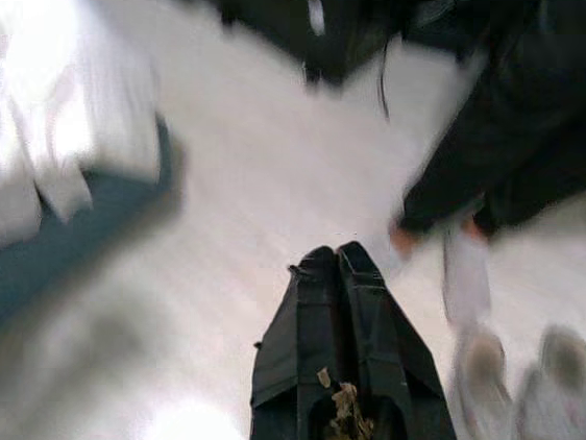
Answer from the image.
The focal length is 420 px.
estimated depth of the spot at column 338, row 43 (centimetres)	94
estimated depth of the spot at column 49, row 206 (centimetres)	55
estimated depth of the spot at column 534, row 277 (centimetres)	91
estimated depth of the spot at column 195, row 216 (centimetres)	87
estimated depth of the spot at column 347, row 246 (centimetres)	10
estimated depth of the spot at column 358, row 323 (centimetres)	7
